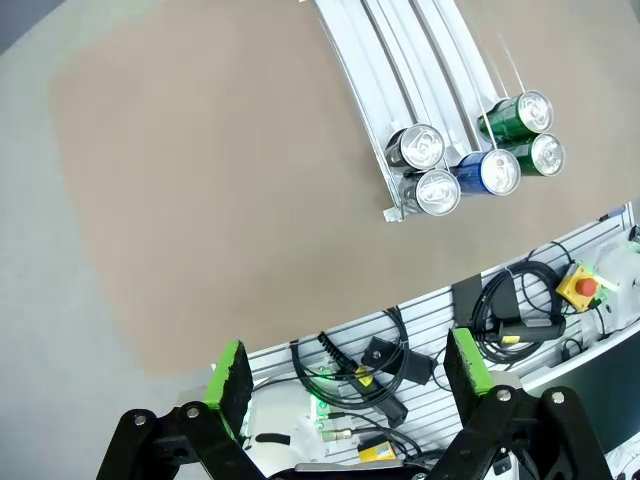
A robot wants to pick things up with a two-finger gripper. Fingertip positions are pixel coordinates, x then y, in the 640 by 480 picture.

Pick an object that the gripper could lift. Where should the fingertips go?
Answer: [[392, 177], [450, 156]]

